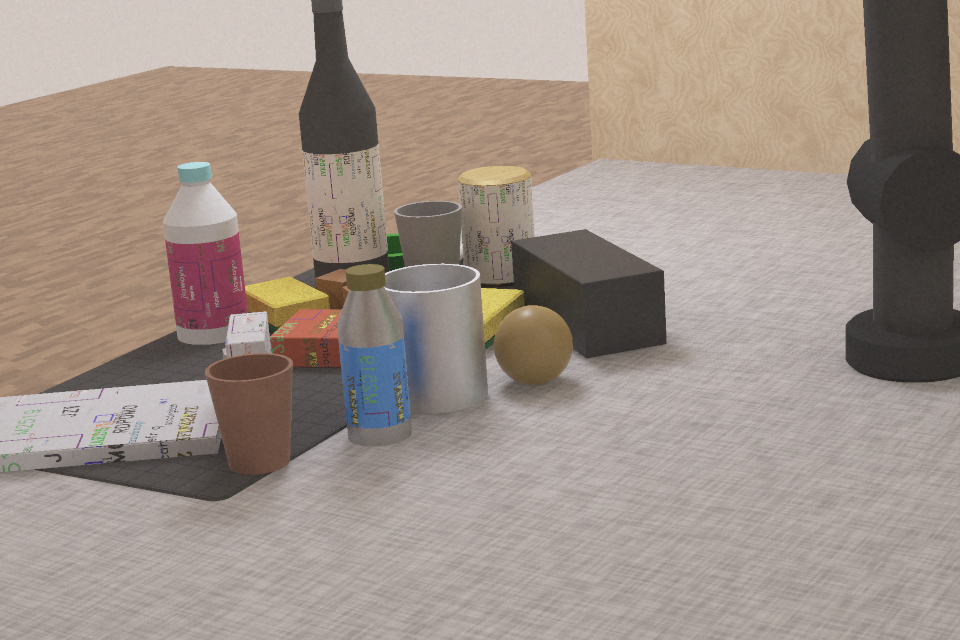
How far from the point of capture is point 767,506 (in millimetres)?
1193

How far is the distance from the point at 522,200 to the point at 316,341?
30.4 cm

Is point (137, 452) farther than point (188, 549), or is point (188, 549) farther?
point (137, 452)

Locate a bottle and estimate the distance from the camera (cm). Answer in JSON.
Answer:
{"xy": [373, 361], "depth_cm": 133.3}

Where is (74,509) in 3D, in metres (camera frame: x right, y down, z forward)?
(-0.297, 0.139, 1.273)

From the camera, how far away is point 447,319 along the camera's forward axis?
1388 mm

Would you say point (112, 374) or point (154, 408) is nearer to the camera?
point (154, 408)

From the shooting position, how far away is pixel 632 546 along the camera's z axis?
1146 mm

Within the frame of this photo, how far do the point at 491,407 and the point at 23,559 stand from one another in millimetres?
405

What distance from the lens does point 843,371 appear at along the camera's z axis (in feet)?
4.742

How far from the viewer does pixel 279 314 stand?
164.2 centimetres

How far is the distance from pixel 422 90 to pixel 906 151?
17.592 feet

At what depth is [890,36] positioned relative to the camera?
1349 millimetres

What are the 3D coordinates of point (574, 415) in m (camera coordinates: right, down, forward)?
(0.076, 0.076, 1.389)

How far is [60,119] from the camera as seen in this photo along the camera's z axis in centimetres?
658.6

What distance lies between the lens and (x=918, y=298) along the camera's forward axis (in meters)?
1.406

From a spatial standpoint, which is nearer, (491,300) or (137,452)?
(137,452)

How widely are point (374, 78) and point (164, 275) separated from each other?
288.4 cm
